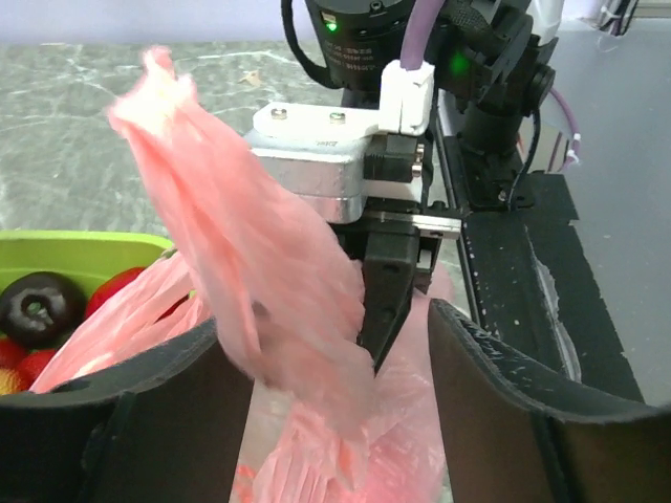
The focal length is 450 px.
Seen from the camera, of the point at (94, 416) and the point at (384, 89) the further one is the point at (384, 89).
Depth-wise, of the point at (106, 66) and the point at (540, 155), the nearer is the point at (540, 155).
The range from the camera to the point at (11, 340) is 36.0 cm.
